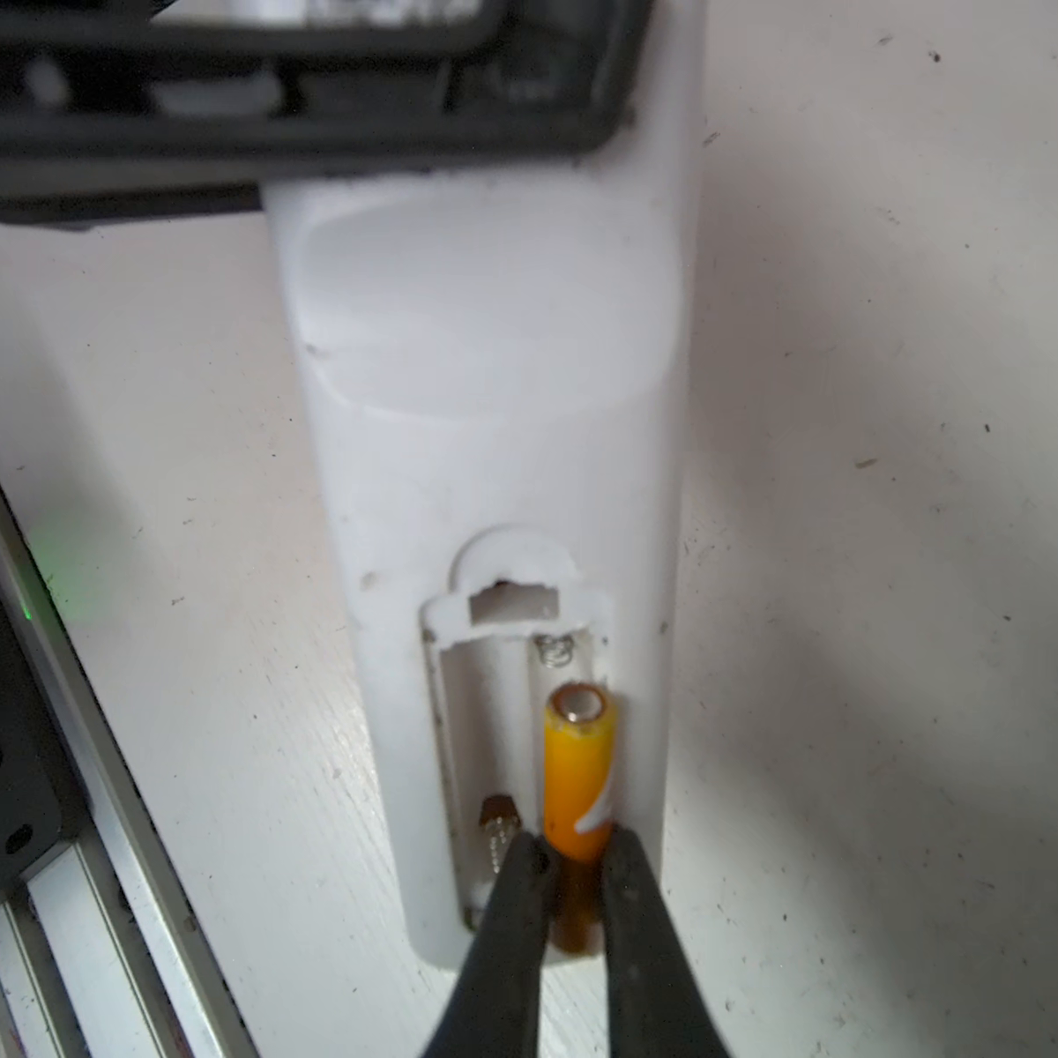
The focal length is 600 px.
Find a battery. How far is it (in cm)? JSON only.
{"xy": [580, 718], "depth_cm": 8.3}
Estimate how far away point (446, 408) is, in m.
0.070
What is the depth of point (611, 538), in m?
0.078
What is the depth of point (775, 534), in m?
0.222
